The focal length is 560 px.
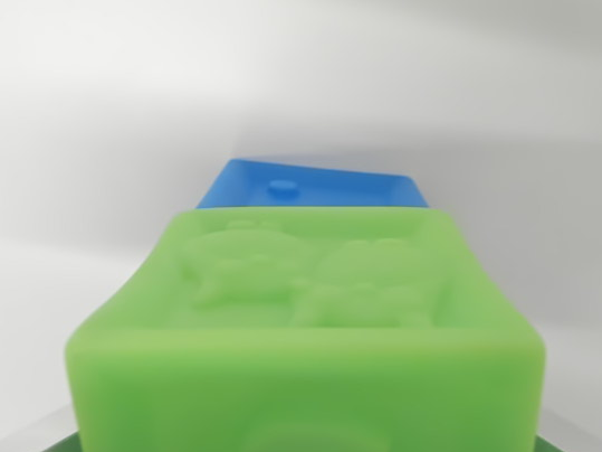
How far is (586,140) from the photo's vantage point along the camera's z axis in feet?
0.517

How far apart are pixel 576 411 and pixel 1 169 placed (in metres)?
0.193

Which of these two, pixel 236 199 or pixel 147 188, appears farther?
pixel 147 188

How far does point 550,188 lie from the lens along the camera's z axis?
162mm

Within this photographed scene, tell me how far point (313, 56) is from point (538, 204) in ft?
0.256

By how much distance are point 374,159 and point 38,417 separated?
139 mm

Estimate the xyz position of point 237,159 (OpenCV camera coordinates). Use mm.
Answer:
(-18, -19, 163)

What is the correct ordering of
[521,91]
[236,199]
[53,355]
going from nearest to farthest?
[236,199] → [521,91] → [53,355]

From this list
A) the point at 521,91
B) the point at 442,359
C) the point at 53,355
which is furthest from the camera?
the point at 53,355

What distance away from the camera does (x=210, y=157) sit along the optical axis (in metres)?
0.164

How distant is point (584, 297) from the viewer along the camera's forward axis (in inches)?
6.77

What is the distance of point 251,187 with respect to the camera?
5.64 inches

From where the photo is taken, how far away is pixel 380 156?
0.162 metres

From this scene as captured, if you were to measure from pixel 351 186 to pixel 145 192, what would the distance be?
0.061m

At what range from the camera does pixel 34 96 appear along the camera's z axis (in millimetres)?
161

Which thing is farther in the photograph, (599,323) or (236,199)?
(599,323)

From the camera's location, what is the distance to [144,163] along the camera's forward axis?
166 millimetres

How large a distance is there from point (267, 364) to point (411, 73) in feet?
0.362

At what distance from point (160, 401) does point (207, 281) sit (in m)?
0.019

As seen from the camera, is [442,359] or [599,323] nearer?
[442,359]

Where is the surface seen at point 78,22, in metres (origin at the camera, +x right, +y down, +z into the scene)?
(-0.060, -0.055, 0.154)

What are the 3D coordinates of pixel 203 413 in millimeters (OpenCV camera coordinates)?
(-12, 23, 69)

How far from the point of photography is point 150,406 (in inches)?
2.73
